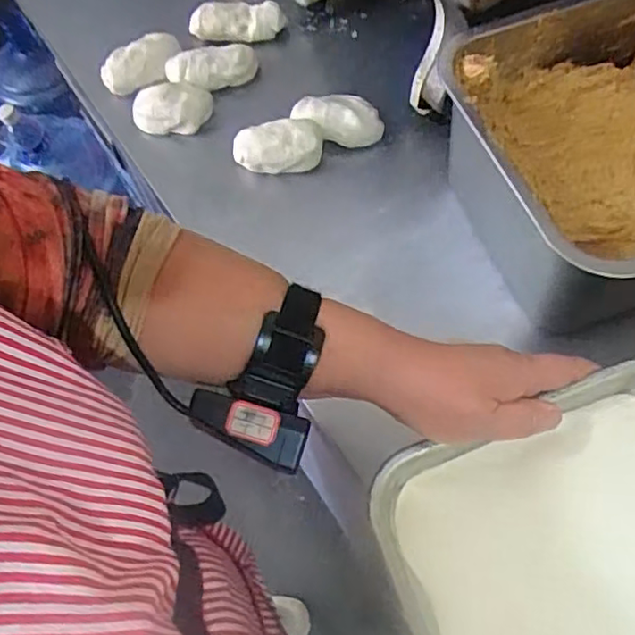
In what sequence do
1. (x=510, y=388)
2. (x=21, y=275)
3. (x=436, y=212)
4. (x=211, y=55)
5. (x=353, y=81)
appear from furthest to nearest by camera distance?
(x=353, y=81)
(x=211, y=55)
(x=436, y=212)
(x=510, y=388)
(x=21, y=275)

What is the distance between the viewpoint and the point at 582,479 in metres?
0.372

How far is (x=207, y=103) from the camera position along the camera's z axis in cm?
69.5

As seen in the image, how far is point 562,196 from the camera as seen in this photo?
1.785ft

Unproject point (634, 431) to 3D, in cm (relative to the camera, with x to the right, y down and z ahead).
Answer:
(19.2, 6.9, 38.0)

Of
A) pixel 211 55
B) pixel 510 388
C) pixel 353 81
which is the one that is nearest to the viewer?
pixel 510 388

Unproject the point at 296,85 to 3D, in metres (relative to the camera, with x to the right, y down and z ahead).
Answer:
(-0.026, -0.282, 0.761)

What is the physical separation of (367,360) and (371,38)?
1.886 ft

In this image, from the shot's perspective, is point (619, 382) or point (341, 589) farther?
point (341, 589)

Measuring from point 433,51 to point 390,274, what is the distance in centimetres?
22.5

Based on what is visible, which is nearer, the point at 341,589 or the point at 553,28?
the point at 553,28

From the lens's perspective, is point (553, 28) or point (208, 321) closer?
point (208, 321)

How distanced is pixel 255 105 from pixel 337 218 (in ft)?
0.585

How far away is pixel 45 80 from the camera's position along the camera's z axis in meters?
1.298

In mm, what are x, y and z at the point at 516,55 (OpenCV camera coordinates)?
(183, -240, 571)

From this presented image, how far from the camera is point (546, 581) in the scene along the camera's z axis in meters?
0.357

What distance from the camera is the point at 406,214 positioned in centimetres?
64.8

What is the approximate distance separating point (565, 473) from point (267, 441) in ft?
0.586

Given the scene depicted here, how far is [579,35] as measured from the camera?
0.572 meters

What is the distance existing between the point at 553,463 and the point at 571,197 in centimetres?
26.3

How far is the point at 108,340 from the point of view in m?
0.349

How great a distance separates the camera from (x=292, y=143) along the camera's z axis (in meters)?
0.637

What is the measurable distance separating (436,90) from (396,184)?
10.1cm
